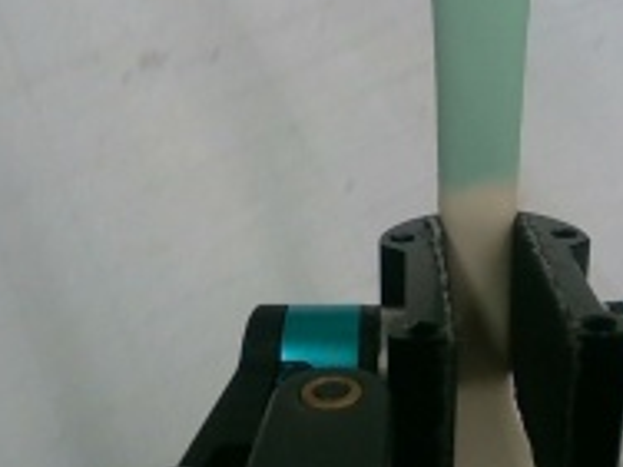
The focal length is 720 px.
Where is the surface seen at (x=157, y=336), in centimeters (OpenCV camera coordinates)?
(-4.2, 2.9, 20.8)

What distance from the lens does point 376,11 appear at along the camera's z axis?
0.251 meters

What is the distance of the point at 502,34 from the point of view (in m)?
0.084

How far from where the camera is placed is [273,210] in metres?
0.221

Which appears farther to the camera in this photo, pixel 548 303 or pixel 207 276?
pixel 207 276

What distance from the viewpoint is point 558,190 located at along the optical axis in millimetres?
212

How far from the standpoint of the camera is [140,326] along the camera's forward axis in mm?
210

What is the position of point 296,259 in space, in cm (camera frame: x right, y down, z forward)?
(-0.4, 0.8, 21.3)

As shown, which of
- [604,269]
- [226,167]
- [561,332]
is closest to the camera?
[561,332]

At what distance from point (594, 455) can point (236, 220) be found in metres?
0.161

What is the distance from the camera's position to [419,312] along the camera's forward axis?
77mm

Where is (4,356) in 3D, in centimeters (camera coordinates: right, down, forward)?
(-8.4, 3.4, 21.1)

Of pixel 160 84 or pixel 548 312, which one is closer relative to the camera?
pixel 548 312

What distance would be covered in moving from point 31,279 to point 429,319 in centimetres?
17.3

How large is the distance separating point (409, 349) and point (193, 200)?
0.532 ft

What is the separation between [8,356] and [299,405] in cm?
16.8

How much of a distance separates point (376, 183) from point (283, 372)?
0.479 ft

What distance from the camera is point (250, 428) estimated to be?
0.072 meters

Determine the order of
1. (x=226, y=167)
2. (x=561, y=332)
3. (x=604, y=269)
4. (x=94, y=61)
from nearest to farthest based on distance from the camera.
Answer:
(x=561, y=332) < (x=604, y=269) < (x=226, y=167) < (x=94, y=61)

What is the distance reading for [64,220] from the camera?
0.750 feet

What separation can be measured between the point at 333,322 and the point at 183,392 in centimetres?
12.7

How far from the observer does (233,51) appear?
9.86 inches

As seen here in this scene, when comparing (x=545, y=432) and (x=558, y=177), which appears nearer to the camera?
(x=545, y=432)
